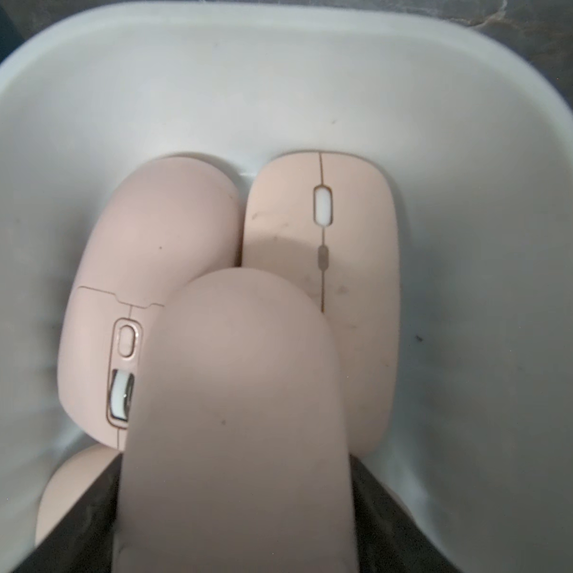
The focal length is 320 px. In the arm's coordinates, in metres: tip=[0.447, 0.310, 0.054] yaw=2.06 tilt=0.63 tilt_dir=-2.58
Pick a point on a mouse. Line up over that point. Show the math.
Mouse: pixel (167, 231)
Going straight down, the gripper lands at: (243, 462)
Error right in the picture ~ -0.026 m
Error up in the picture ~ 0.070 m
Picture right, in the arm's axes = (cos(yaw), sin(yaw)) = (cos(2.06), sin(2.06)) = (-0.470, 0.883)
Picture up, in the arm's axes = (-sin(yaw), cos(yaw)) = (-0.883, -0.470)
Move = error right * picture right + error up * picture up = -0.026 * (-0.470, 0.883) + 0.070 * (-0.883, -0.470) = (-0.050, -0.056) m
Goal = tip + move = (0.447, 0.310) + (-0.050, -0.056) = (0.397, 0.254) m
Length of the move = sqrt((-0.050)**2 + (-0.056)**2) = 0.075 m
Lined up before the move (within 0.02 m)? 0.075 >= 0.02, so no
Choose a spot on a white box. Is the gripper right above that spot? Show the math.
White box: pixel (240, 84)
Going straight down, the gripper lands at: (243, 462)
Error right in the picture ~ -0.001 m
Error up in the picture ~ 0.106 m
Picture right, in the arm's axes = (cos(yaw), sin(yaw)) = (cos(2.06), sin(2.06)) = (-0.470, 0.883)
Picture up, in the arm's axes = (-sin(yaw), cos(yaw)) = (-0.883, -0.470)
Move = error right * picture right + error up * picture up = -0.001 * (-0.470, 0.883) + 0.106 * (-0.883, -0.470) = (-0.093, -0.051) m
Goal = tip + move = (0.447, 0.310) + (-0.093, -0.051) = (0.354, 0.259) m
Length of the move = sqrt((-0.093)**2 + (-0.051)**2) = 0.106 m
Lined up (within 0.02 m)? 0.106 >= 0.02, so no
